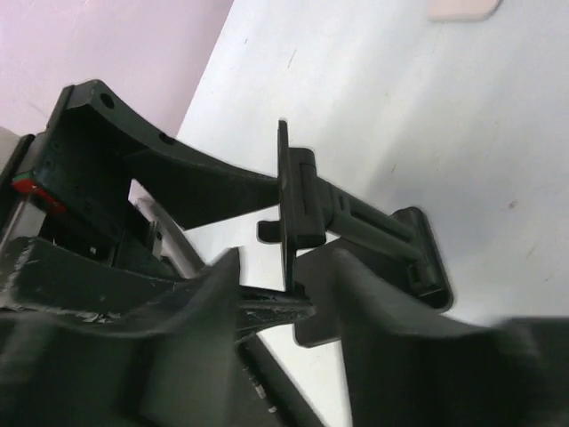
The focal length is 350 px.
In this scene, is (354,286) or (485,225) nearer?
(354,286)

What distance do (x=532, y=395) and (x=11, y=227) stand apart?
153 millimetres

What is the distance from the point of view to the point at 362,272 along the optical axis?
0.367 ft

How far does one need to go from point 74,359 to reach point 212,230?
49.0cm

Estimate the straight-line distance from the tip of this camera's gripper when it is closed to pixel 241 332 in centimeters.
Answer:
5.2

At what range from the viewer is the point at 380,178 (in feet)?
1.089

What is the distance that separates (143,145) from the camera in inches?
6.71

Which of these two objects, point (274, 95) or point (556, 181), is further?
point (274, 95)

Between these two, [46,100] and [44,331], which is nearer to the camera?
[44,331]

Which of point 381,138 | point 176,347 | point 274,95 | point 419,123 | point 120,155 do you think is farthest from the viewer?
point 274,95

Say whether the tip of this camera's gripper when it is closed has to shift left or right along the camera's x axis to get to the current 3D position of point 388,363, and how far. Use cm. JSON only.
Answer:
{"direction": "right", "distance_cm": 2.1}

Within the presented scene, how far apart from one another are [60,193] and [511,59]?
0.316 meters

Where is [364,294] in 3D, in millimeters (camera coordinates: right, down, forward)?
(21, 21, 94)

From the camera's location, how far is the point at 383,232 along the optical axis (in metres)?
0.190

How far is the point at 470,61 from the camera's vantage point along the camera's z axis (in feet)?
0.953

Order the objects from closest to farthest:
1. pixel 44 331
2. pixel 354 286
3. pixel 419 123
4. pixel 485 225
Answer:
pixel 44 331, pixel 354 286, pixel 485 225, pixel 419 123

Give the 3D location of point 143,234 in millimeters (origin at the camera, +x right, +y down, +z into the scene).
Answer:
(-87, 11, 209)

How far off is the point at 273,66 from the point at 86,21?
0.335 meters

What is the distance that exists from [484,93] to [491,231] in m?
0.112

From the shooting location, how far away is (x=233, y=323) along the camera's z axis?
0.132 metres

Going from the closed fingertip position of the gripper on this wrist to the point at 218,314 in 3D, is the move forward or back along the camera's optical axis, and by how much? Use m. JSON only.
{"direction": "back", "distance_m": 0.044}

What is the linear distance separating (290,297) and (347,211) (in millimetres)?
49

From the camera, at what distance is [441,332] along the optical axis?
62mm

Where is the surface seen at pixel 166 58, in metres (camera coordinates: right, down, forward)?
(-0.228, -0.295, 0.646)

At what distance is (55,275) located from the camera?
0.110 m

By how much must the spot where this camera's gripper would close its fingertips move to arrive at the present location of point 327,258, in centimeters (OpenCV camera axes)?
(3.0, 1.5, 11.1)

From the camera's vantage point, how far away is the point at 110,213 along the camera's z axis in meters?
0.164
